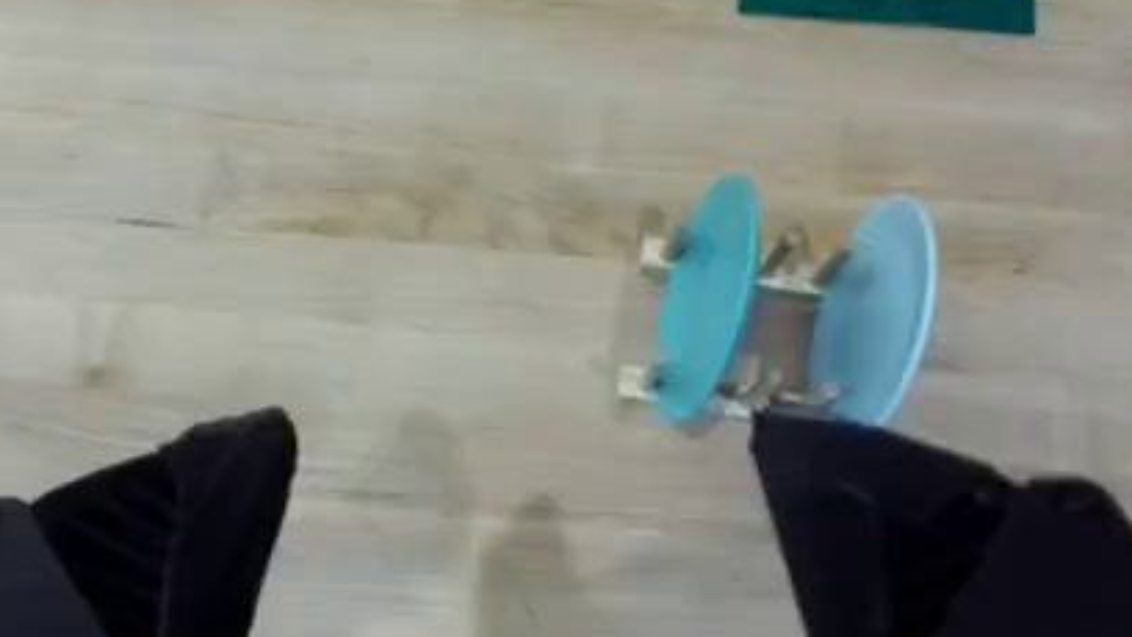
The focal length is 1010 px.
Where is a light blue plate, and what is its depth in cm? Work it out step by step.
Pixel: (709, 292)
Edge pixels: (682, 421), (735, 175)
Apparent size = √((735 - 682)² + (421 - 175)²) = 252 px
True size ≈ 11.0 cm
Distance from the camera = focal length · true size / apparent size = 1010 · 11.0 / 252 = 44.1 cm
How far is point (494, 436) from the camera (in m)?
0.510
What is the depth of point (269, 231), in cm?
53.7
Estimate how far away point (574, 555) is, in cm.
49.6
